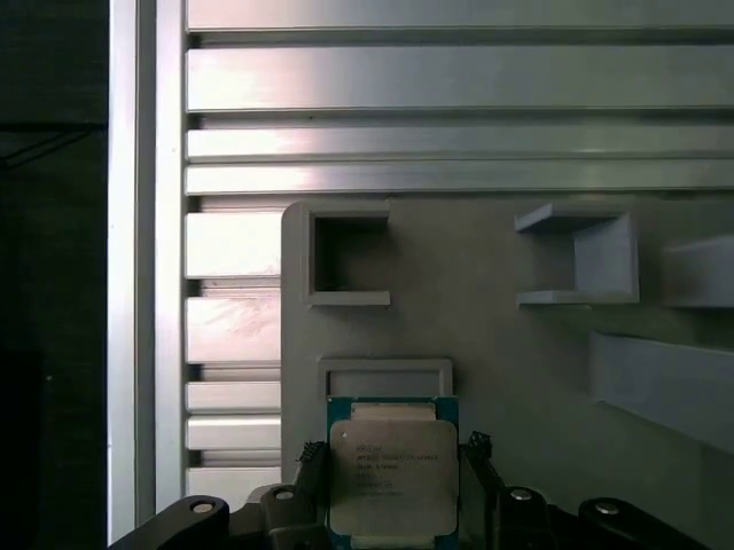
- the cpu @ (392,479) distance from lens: 150 mm
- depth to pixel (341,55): 217 mm
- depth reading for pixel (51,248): 1054 mm
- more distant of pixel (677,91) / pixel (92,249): pixel (92,249)
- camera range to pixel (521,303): 200 mm
